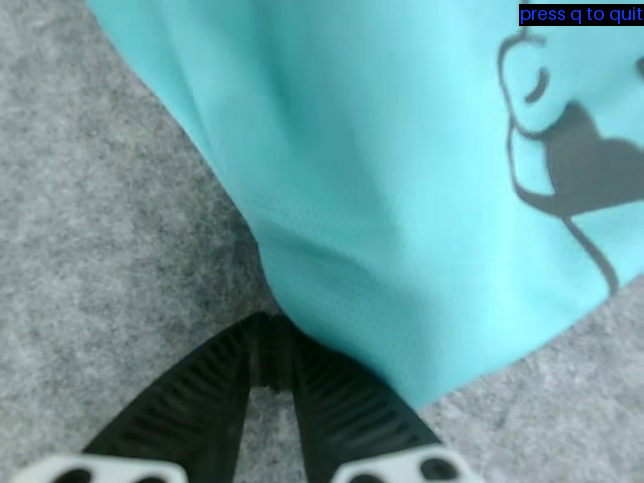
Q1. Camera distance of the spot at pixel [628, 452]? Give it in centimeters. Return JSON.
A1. {"estimate_cm": 13.7}

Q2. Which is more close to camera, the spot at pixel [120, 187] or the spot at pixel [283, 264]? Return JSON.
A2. {"estimate": "spot at pixel [283, 264]"}

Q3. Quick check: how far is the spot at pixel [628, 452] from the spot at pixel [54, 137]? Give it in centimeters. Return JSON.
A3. {"estimate_cm": 20.3}

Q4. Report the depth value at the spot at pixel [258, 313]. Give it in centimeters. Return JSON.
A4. {"estimate_cm": 13.0}

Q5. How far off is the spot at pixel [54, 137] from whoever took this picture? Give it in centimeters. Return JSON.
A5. {"estimate_cm": 14.6}

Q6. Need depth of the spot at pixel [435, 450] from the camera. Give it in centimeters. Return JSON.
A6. {"estimate_cm": 7.7}

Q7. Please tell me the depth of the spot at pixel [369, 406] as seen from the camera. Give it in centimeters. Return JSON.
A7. {"estimate_cm": 9.2}

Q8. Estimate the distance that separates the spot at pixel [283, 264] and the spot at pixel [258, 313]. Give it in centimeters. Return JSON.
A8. {"estimate_cm": 2.0}

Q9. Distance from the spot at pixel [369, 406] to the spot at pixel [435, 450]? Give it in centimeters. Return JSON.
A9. {"estimate_cm": 1.8}

